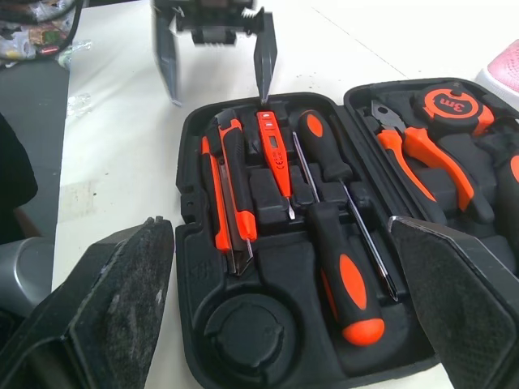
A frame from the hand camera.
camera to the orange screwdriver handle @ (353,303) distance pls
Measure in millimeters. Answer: 167 millimeters
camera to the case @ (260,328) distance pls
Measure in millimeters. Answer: 173 millimeters
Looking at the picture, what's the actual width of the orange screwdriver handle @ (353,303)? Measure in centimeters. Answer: 2.2 centimeters
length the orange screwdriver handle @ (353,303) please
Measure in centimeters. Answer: 9.3 centimeters
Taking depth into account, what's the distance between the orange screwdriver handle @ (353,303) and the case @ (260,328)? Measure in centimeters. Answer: 5.2 centimeters
